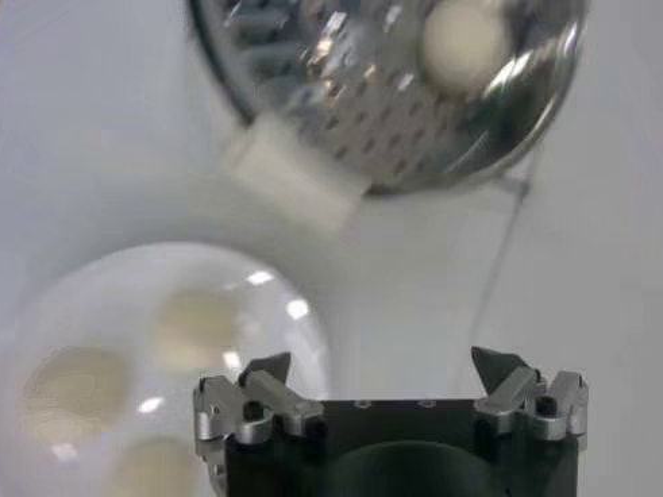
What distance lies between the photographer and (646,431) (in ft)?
2.317

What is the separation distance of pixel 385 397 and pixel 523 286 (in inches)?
9.88

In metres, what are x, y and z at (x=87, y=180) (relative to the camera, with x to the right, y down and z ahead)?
(-0.223, -0.062, 0.423)

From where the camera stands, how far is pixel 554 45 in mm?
329

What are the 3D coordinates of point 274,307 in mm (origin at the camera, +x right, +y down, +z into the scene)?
(-59, 63, 477)

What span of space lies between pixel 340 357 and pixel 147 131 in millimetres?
315

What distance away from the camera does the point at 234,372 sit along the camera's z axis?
1.569 feet

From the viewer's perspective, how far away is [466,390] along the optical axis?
1.924ft

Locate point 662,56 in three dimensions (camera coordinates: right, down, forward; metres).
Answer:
(0.523, -0.304, 0.665)

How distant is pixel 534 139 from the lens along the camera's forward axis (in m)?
0.327

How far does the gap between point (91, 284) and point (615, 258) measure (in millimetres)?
708

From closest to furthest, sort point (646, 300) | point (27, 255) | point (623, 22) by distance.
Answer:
point (27, 255)
point (623, 22)
point (646, 300)

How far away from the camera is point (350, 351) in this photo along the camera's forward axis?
528mm

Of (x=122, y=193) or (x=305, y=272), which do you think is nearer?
(x=122, y=193)

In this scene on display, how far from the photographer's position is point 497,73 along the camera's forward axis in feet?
1.176

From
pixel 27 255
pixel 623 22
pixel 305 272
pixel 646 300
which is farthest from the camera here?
pixel 646 300

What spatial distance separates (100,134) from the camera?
425 millimetres

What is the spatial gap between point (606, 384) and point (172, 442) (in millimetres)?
644

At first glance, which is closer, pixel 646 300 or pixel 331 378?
pixel 331 378

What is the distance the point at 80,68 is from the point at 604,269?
722 millimetres

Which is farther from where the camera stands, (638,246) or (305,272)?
(638,246)

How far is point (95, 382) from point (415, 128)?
376 millimetres

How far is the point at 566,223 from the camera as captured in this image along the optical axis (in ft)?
2.075
